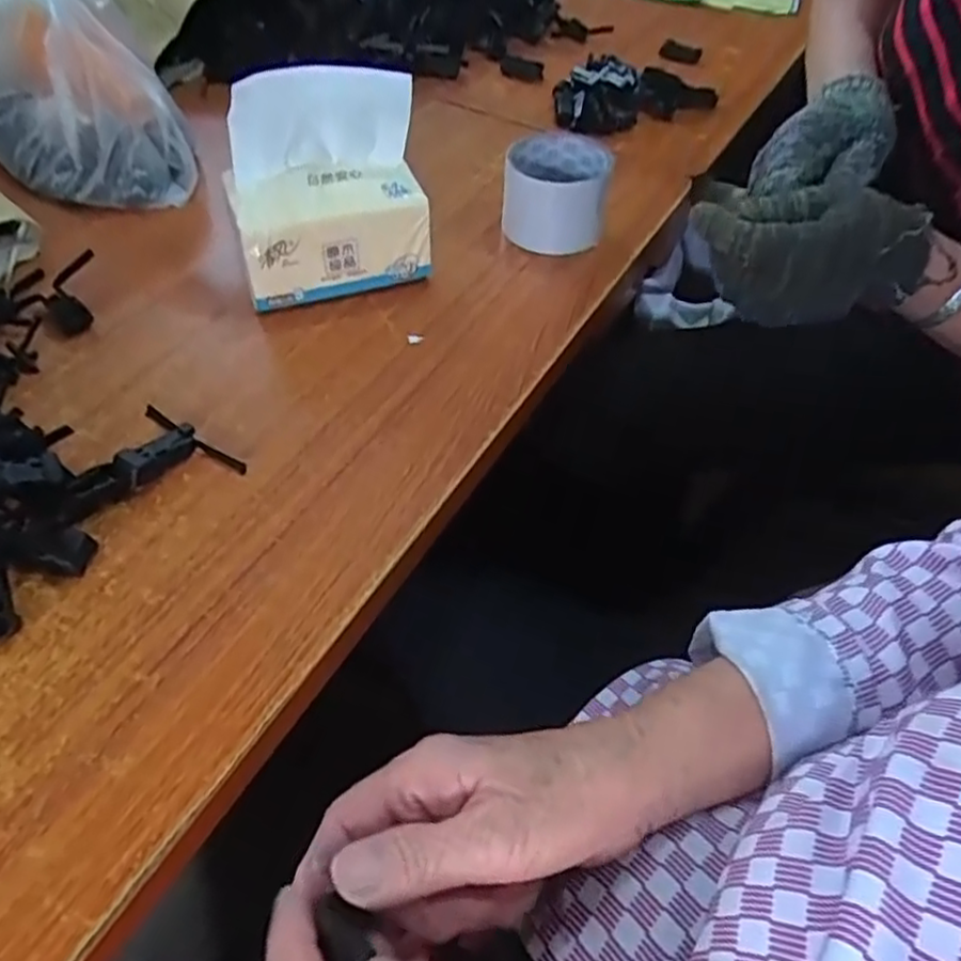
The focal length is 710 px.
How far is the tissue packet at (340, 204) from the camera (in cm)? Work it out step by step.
Endpoints: (326, 66), (326, 299)
True span ≈ 16.6 cm
Apparent span = 299 - 66 = 233 px
Depth = focal length * true span / apparent span = 710 * 16.6 / 233 = 50.6 cm
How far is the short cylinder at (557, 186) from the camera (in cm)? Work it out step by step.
Endpoints: (559, 131), (558, 255)
True span ≈ 10.3 cm
Apparent span = sqrt((559 - 558)^2 + (255 - 131)^2) = 124 px
Depth = focal length * true span / apparent span = 710 * 10.3 / 124 = 59.0 cm
